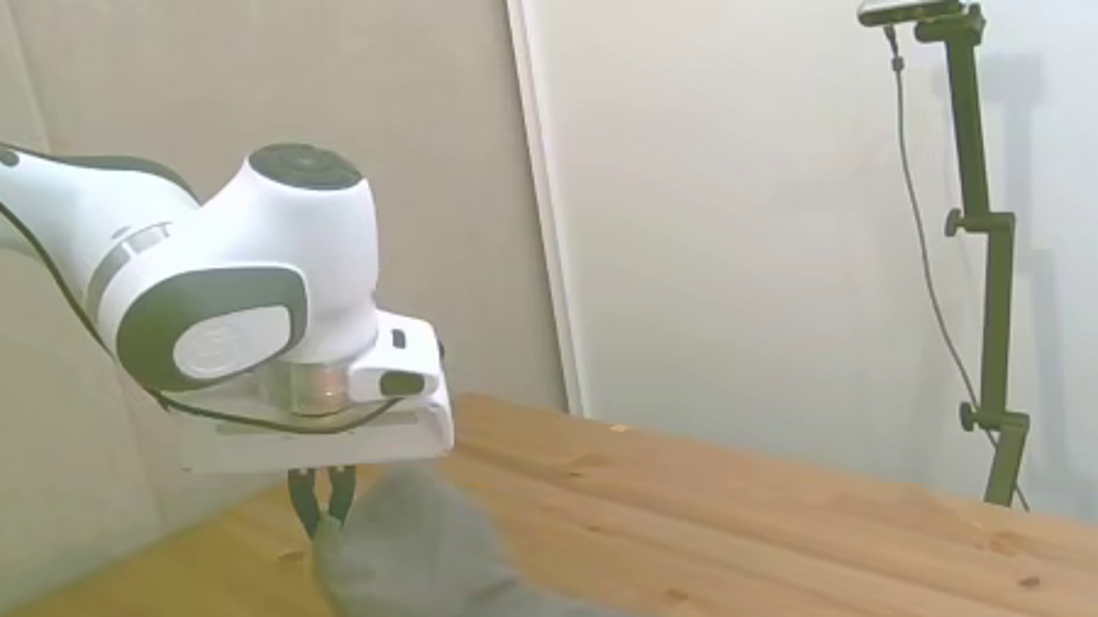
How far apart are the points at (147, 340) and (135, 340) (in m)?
0.007
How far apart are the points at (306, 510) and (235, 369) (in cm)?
22.4
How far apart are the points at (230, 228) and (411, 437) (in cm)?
23.8
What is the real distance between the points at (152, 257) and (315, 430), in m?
0.20
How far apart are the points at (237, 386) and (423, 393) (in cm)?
13.0
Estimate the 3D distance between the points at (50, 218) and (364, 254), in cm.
18.9
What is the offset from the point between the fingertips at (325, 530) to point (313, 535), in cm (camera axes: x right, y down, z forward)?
-0.5, 0.0, -1.6
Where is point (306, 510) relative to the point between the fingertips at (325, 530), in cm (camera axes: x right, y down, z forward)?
-0.6, -2.4, -3.3
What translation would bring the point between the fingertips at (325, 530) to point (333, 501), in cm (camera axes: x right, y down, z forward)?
1.5, -3.2, -3.2
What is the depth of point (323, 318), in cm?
62.8
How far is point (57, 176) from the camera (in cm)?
58.9
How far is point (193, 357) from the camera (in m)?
0.56
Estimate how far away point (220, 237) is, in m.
0.56
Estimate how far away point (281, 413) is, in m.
0.70
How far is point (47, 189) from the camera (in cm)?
58.2
